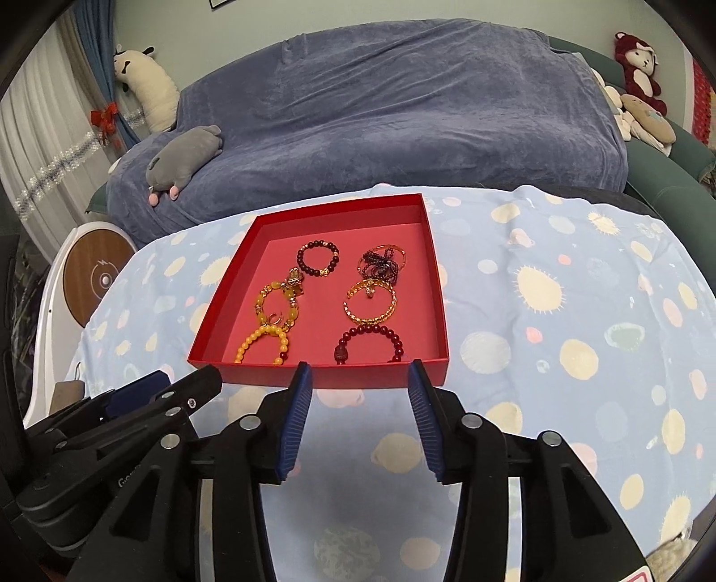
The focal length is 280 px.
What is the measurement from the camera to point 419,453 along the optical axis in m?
0.191

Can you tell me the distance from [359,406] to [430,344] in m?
0.087

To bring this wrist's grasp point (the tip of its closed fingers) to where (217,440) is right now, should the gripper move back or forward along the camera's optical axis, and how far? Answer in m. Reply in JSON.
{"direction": "back", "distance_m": 0.062}

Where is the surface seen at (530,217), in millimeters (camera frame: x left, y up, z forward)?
(-248, 121, 334)

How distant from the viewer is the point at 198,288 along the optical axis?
1.259 feet

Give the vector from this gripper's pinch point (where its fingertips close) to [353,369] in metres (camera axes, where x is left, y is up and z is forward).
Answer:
(0.006, -0.014, 0.074)

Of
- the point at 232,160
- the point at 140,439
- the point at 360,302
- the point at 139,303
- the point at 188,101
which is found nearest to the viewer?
the point at 140,439

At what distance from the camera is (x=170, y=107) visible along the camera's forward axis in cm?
108.9

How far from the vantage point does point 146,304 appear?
1.271 ft

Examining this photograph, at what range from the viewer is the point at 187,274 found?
1.373ft

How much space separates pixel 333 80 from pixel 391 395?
126.4 centimetres

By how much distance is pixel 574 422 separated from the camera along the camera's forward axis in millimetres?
169

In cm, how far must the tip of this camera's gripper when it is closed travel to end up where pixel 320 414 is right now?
12.3

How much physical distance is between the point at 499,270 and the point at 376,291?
0.148 metres

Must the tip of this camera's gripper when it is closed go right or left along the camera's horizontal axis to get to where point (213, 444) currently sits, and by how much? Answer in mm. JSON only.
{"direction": "left", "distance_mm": 46}

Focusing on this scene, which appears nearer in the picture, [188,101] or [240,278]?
[240,278]

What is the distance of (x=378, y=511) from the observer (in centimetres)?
16.6

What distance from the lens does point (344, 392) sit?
0.779 ft

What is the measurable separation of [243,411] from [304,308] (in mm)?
132

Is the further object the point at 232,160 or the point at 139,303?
the point at 232,160

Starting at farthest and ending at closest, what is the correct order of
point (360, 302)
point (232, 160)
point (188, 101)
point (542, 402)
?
point (188, 101) → point (232, 160) → point (360, 302) → point (542, 402)

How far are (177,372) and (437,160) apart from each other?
85.4cm

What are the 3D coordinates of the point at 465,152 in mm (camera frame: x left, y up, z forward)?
(-332, 466, 738)

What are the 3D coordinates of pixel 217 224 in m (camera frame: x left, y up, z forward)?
(0.297, 0.161, 0.513)

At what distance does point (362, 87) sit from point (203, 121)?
2.937ft

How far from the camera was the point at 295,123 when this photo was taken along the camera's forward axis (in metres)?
1.029

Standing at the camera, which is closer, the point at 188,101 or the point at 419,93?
the point at 419,93
